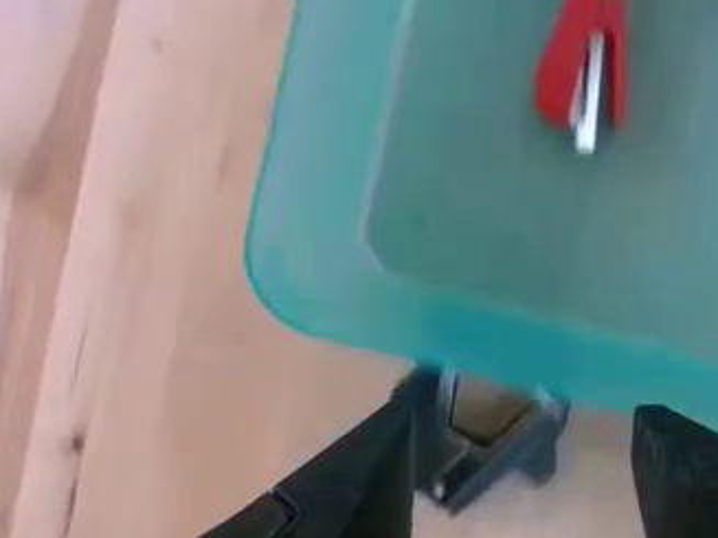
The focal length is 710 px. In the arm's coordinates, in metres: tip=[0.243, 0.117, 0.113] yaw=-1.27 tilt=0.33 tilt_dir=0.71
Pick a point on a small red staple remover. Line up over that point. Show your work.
Small red staple remover: pixel (580, 71)
Spot straight below the gripper: (543, 379)
Error right in the picture: about 0.010 m
Error up in the picture: about 0.085 m
Picture right, in the arm's axes = (cos(yaw), sin(yaw)) = (cos(-1.27), sin(-1.27)) = (0.296, -0.955)
Picture up, in the arm's axes = (-sin(yaw), cos(yaw)) = (0.955, 0.296)
Move = error right * picture right + error up * picture up = 0.010 * (0.296, -0.955) + 0.085 * (0.955, 0.296) = (0.084, 0.016) m
Target = tip + move = (0.243, 0.117) + (0.084, 0.016) = (0.327, 0.133) m
Distance to move = sqrt(0.084^2 + 0.016^2) = 0.086 m
Lined up before the move (within 0.02 m)? 0.086 >= 0.02, so no
